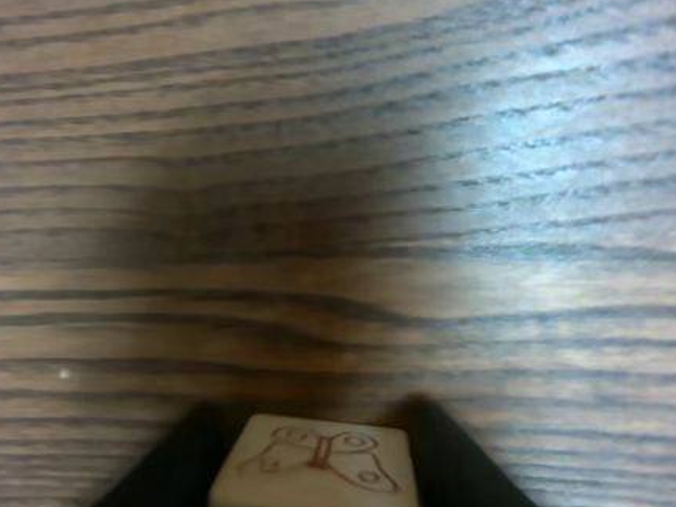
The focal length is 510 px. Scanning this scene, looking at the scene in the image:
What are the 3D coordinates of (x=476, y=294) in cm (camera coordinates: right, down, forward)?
(2.5, 0.8, 9.6)

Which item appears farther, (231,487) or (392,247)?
(392,247)

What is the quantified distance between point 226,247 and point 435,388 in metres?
0.048

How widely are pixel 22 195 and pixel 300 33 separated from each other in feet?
0.215

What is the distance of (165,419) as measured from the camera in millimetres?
103

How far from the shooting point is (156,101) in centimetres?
9.7

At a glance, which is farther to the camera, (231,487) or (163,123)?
(163,123)

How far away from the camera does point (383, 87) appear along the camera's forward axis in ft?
0.307

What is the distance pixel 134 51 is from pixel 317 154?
1.64 inches

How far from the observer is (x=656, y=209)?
92 millimetres

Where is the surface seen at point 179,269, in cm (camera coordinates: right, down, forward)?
(-3.2, 0.3, 10.0)

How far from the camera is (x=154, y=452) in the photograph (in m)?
0.074

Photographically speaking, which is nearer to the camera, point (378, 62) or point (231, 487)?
point (231, 487)

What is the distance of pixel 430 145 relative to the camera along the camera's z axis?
9.4 centimetres

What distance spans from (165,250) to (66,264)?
0.022 m

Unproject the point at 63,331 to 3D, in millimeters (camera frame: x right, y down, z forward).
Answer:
(-58, 16, 103)

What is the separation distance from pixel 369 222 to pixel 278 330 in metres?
0.027

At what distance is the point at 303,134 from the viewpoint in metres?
0.096

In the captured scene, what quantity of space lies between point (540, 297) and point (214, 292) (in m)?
0.062

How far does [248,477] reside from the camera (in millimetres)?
75

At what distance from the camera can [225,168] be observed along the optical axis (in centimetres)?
9.7
